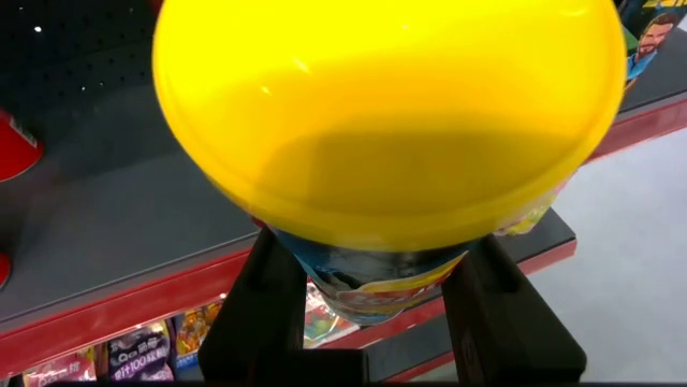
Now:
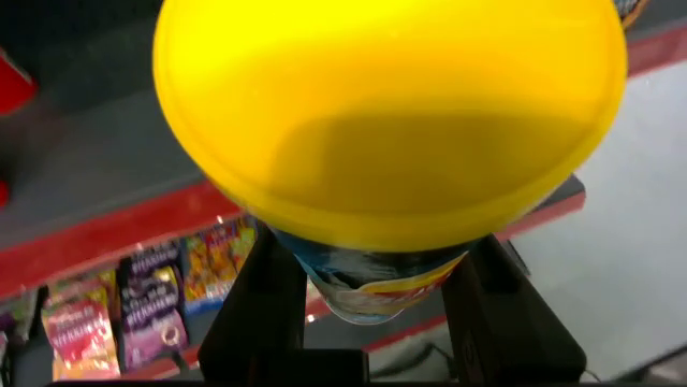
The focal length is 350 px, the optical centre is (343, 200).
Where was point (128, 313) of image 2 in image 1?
[116, 368]
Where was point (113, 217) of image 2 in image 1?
[114, 297]
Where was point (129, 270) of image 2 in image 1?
hidden
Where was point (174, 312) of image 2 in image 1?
[165, 366]
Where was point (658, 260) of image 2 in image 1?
[651, 301]
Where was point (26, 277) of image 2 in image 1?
[22, 360]
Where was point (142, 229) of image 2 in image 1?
[143, 308]
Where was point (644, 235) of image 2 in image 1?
[636, 276]
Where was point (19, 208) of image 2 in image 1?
[16, 285]
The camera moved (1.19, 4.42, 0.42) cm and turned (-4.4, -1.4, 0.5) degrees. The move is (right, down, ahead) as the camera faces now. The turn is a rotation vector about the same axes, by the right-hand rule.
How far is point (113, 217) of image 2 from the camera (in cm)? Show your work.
Match in image 1: (114, 297)
Lens distortion: small
Corrected for the turn = (114, 297) rotated by (4.4, 1.4, -0.5) degrees = (131, 269)
Disparity in y = 269 - 217 = 52 px
Pixels from centre = 269 - 200 = 69 px
Depth = (focal length * move down - pixels from centre * move ahead) / disparity = (350 * 4.42 - 69 * 0.42) / 52 = (1547 - 28.98) / 52 = 1518.02 / 52 = 29.2 cm
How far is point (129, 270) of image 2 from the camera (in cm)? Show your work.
Match in image 1: hidden, so can't triangulate
Depth by eye: about 70.8 cm
